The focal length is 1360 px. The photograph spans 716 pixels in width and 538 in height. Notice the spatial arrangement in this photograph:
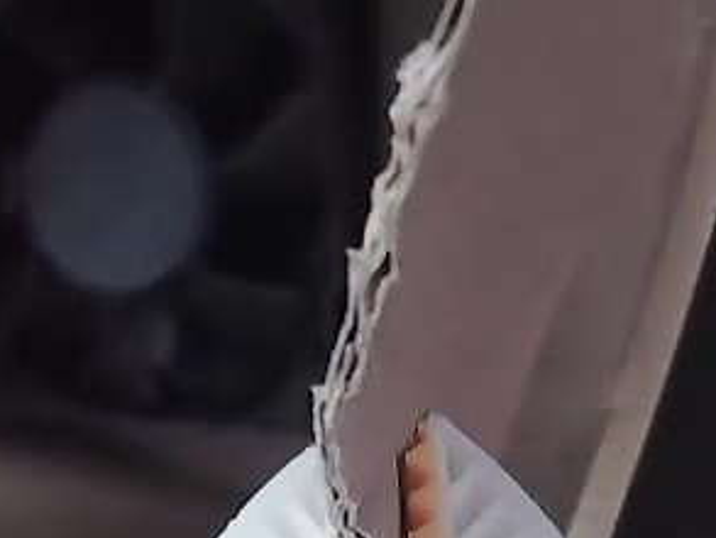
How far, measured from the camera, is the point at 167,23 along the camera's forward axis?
0.26 m

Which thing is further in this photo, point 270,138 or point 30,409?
point 30,409

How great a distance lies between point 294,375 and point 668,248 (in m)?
0.10

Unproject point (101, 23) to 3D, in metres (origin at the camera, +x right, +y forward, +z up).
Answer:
(-0.052, 0.265, 0.050)

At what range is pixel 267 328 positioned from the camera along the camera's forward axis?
266 millimetres

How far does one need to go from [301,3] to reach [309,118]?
0.87 inches

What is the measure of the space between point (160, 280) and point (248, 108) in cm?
3.9

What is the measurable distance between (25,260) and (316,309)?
0.211 feet

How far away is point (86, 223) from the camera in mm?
270

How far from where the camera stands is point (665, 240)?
7.35 inches

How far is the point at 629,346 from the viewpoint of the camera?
18.8 cm

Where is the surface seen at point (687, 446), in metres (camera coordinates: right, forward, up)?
(0.067, 0.265, -0.036)

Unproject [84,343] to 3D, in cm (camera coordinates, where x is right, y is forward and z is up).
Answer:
(-5.7, 27.7, -1.6)

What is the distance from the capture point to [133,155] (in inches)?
10.42

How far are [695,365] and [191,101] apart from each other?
11.3cm

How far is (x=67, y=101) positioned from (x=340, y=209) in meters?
0.06

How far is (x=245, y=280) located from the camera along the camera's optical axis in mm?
264

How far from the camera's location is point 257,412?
0.891ft

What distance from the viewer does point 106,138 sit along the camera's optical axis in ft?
0.87
